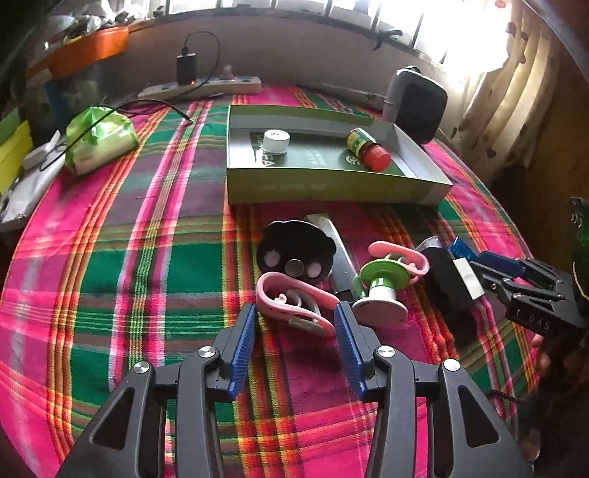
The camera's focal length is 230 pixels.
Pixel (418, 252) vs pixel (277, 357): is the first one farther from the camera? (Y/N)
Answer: Y
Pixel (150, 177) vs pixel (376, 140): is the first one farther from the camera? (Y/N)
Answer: N
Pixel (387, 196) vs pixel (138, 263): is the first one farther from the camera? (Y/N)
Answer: Y
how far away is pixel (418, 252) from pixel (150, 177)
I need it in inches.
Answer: roughly 9.9 in
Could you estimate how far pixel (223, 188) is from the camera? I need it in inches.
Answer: roughly 7.3 in
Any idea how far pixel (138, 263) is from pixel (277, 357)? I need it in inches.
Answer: roughly 4.4 in
